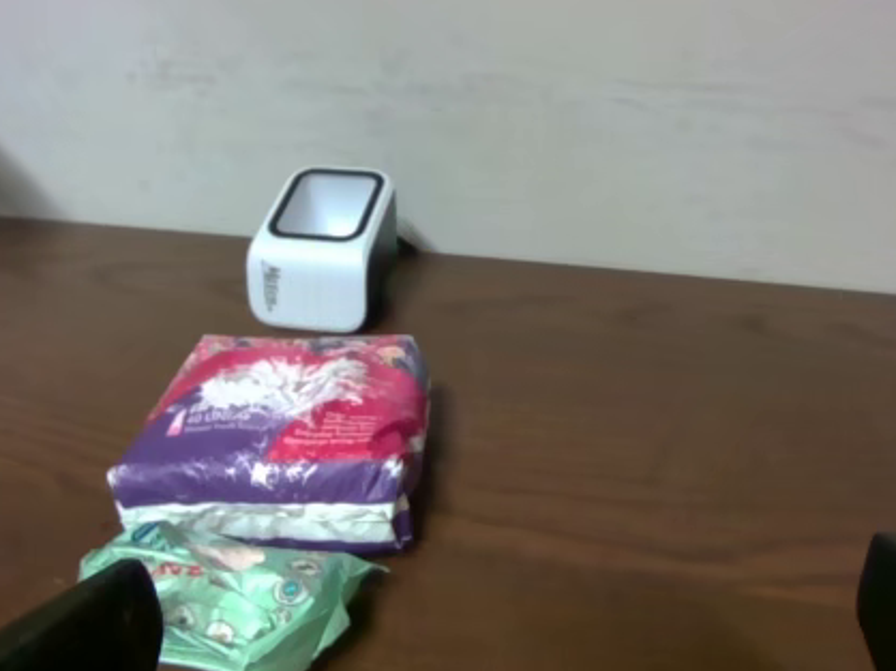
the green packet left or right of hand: Left
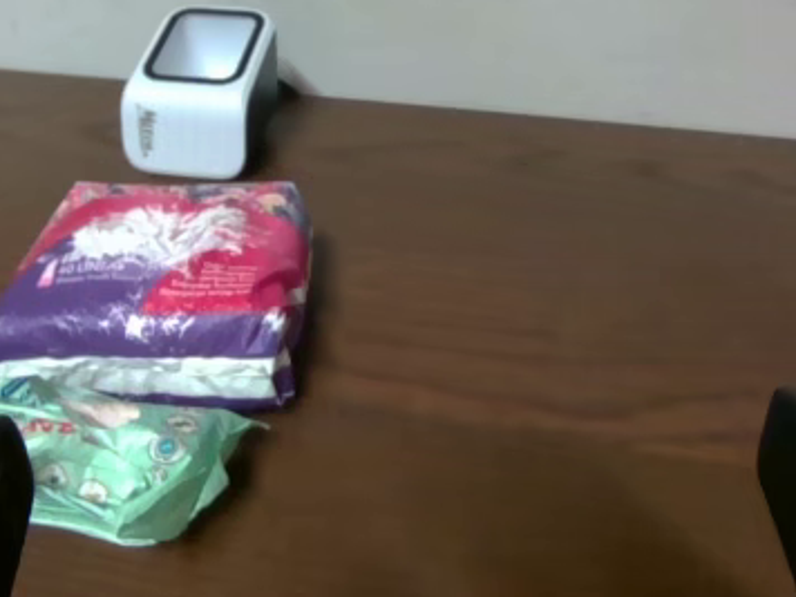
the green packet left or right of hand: Left
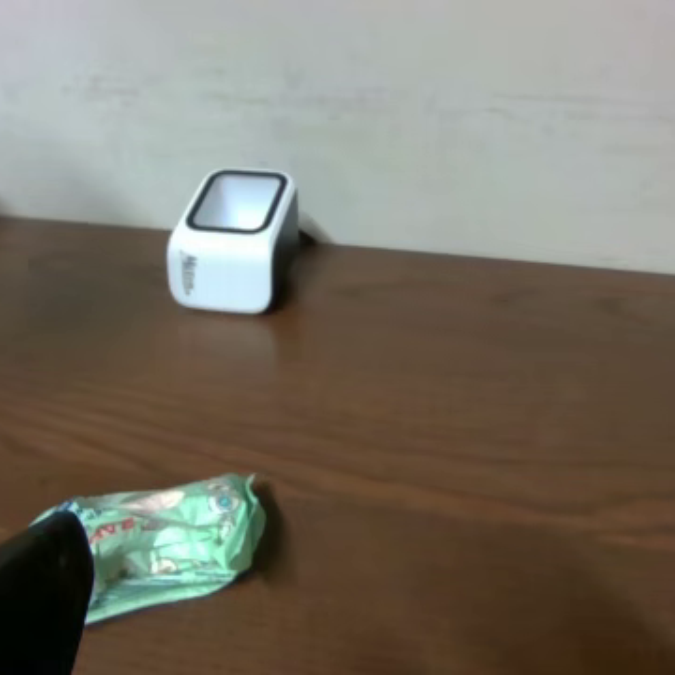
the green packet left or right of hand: Left
